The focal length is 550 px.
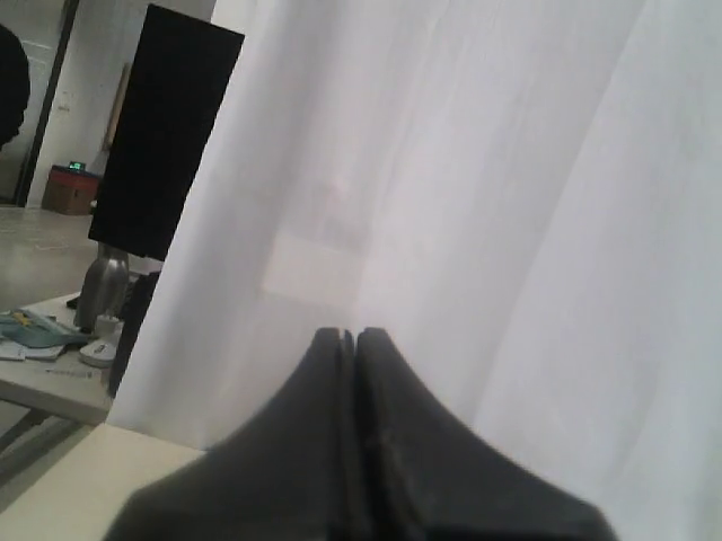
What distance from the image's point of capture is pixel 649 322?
2.182 ft

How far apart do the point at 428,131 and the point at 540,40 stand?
0.161 meters

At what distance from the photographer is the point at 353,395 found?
10.8 centimetres

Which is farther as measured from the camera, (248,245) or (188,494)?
(248,245)

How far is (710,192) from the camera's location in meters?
0.652

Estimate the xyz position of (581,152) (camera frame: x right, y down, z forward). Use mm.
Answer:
(257, -107, 646)

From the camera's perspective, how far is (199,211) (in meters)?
0.649

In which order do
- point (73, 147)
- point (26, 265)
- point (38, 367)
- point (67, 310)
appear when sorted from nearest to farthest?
point (38, 367), point (67, 310), point (26, 265), point (73, 147)

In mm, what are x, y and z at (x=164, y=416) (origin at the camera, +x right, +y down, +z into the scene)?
(-236, 208, 679)

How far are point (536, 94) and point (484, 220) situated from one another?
0.155m

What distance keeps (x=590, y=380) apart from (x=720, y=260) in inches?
8.09

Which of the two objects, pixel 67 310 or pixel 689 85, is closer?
pixel 689 85

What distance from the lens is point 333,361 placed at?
99mm

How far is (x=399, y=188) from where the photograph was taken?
25.52 inches

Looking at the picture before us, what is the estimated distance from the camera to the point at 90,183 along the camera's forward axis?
580.0 centimetres

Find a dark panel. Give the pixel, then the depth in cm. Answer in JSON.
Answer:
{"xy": [159, 135], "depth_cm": 86.9}

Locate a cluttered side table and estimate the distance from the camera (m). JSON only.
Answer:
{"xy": [56, 378], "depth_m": 0.792}

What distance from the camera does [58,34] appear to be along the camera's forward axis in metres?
5.320

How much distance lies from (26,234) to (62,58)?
209.9 centimetres
